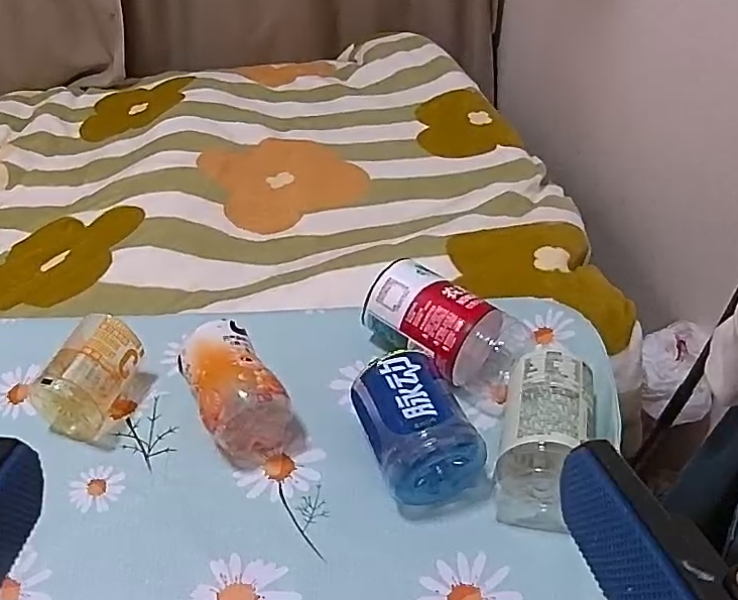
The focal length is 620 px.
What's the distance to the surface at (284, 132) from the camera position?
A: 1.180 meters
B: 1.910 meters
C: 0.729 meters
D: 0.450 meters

A

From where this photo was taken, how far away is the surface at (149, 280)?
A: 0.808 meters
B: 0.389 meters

A

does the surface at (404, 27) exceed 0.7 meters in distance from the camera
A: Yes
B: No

A

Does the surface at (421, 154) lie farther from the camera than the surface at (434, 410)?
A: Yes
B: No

A

